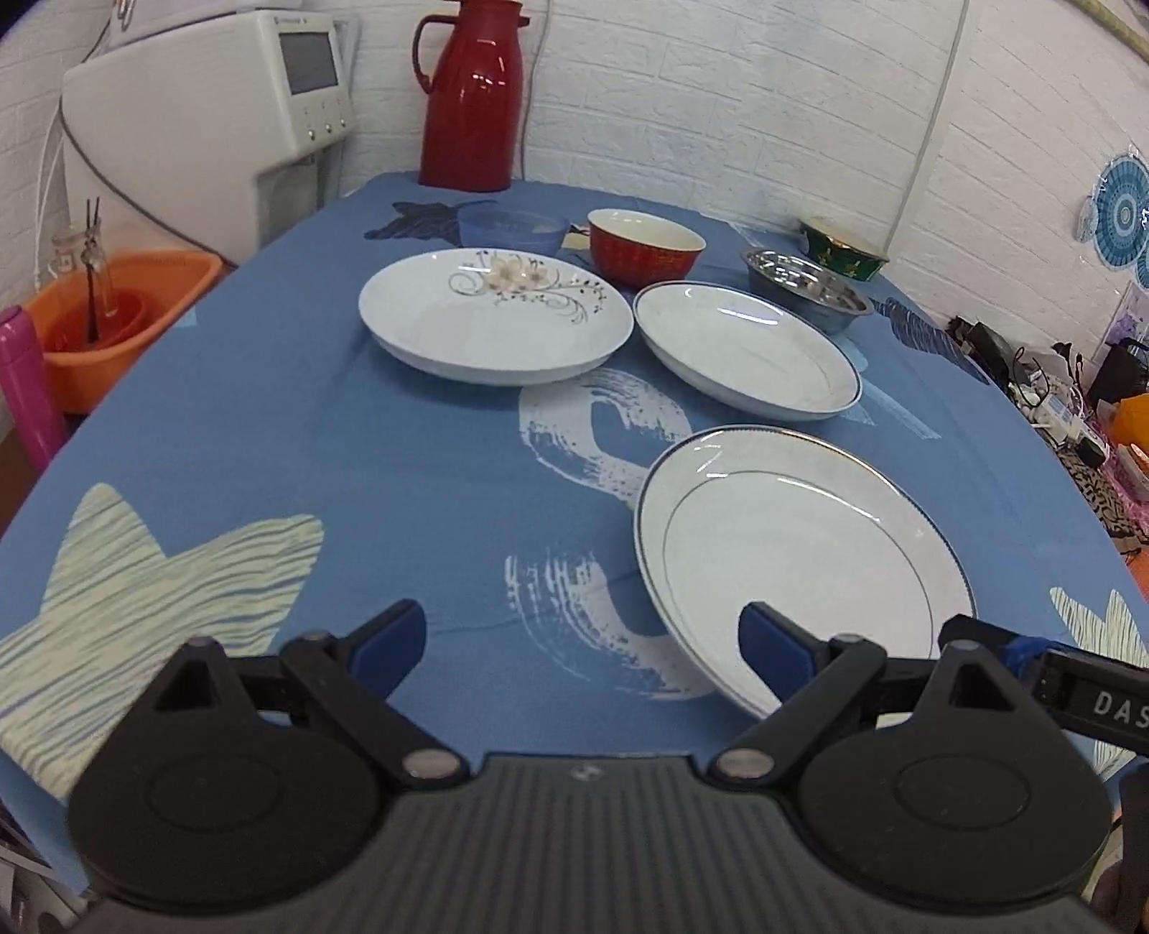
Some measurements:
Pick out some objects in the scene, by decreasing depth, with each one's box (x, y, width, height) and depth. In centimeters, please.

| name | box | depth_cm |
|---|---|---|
| green bowl | [801, 221, 87, 61] | 70.9 |
| red thermos jug | [412, 0, 118, 192] | 57.3 |
| metal bowl | [743, 249, 130, 86] | 50.6 |
| blue plastic bowl | [457, 204, 112, 52] | 45.7 |
| red bowl | [588, 209, 118, 80] | 41.6 |

